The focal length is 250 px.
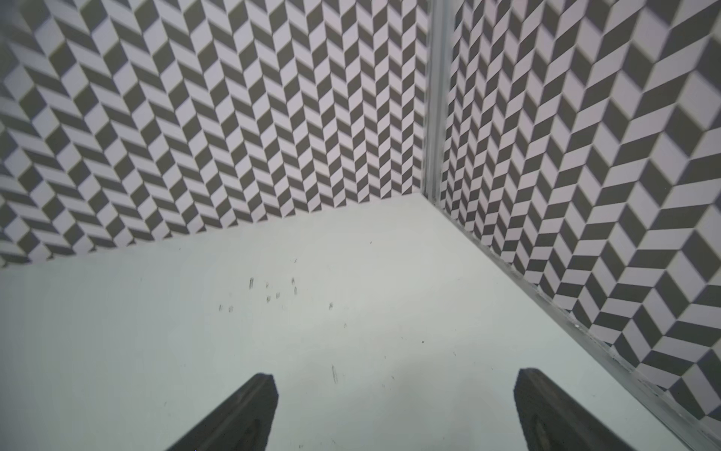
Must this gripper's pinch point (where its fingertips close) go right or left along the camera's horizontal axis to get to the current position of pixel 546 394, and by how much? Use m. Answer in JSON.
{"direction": "right", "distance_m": 0.051}

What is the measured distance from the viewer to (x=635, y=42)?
20.9 centimetres

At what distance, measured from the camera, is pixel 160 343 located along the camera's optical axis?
25.8 centimetres

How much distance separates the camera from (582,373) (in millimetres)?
222

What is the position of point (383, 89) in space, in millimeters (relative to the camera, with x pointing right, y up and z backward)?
(21, 230, -435)

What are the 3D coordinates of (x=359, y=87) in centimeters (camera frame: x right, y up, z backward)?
(-2.0, 22.7, -42.4)

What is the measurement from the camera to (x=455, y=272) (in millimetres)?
334

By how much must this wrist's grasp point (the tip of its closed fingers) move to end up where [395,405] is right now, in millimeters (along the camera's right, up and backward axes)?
(18, -79, -107)

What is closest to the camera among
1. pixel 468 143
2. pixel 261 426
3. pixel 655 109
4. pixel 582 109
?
pixel 261 426

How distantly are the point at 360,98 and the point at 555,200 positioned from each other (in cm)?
32.5

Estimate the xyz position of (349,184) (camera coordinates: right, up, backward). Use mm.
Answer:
(-44, 88, -500)

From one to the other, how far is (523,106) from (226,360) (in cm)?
42.8

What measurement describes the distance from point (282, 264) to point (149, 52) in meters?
0.32

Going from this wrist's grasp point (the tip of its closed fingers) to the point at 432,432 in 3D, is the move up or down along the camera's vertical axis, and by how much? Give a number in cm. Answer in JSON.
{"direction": "down", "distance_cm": 8.7}

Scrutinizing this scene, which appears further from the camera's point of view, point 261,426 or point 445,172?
point 445,172

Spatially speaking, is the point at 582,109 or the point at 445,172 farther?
the point at 445,172

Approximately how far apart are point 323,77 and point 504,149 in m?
0.30

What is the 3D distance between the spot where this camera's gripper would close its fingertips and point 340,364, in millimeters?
153

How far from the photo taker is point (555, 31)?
264 mm

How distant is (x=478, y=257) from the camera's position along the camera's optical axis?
0.36 m

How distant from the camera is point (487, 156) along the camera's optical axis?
0.40 meters

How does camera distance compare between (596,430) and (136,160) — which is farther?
(136,160)

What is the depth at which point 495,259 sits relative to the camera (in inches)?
16.20

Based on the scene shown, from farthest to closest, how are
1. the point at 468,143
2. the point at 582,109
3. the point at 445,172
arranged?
the point at 445,172, the point at 468,143, the point at 582,109

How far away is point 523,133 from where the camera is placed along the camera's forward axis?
0.33 meters

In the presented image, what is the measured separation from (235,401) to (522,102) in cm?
39.0

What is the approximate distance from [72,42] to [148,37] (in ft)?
0.27
